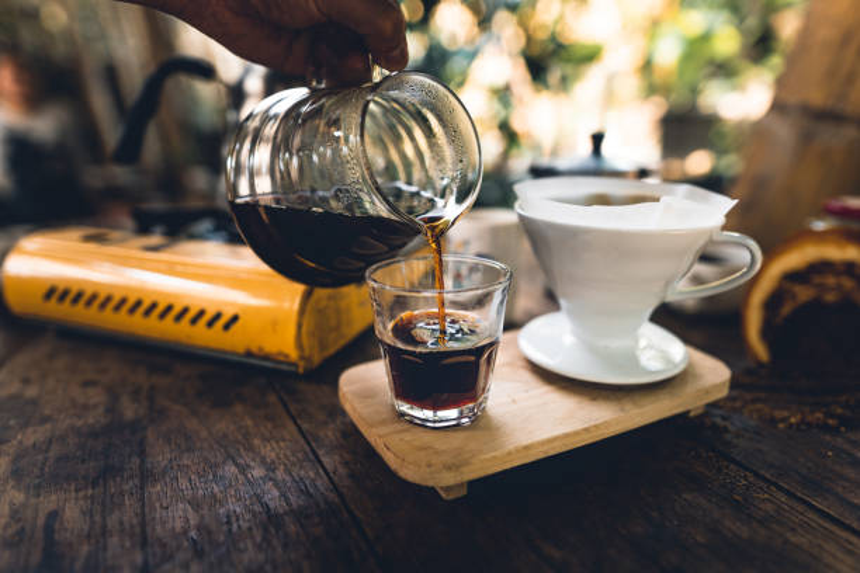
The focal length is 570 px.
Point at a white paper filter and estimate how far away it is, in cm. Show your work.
Location: (624, 215)
Edge pixels: (520, 198), (728, 209)
Size in the image = sqrt((728 - 520)**2 + (209 - 198)**2) = 208 px
True size ~ 11.5 cm
Depth = focal length * true size / size in the image = 570 * 11.5 / 208 = 31.5 cm
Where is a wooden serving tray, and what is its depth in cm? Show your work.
Location: (519, 416)
Edge pixels: (364, 436), (727, 391)
Size in the image = sqrt((727 - 364)**2 + (436 - 391)**2) = 366 px
True size ~ 19.4 cm
Depth = focal length * true size / size in the image = 570 * 19.4 / 366 = 30.2 cm
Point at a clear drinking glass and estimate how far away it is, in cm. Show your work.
Location: (420, 340)
Edge pixels: (440, 427), (443, 257)
Size in the image = sqrt((443 - 440)**2 + (427 - 257)**2) = 170 px
True size ~ 8.9 cm
Depth = focal length * true size / size in the image = 570 * 8.9 / 170 = 29.8 cm
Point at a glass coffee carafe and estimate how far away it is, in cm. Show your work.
Location: (350, 176)
Edge pixels: (232, 212), (477, 134)
Size in the image = sqrt((477 - 232)**2 + (212 - 134)**2) = 257 px
True size ~ 15.4 cm
Depth = focal length * true size / size in the image = 570 * 15.4 / 257 = 34.2 cm
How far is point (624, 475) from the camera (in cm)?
29.2
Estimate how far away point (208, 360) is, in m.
0.423
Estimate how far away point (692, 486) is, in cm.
28.5
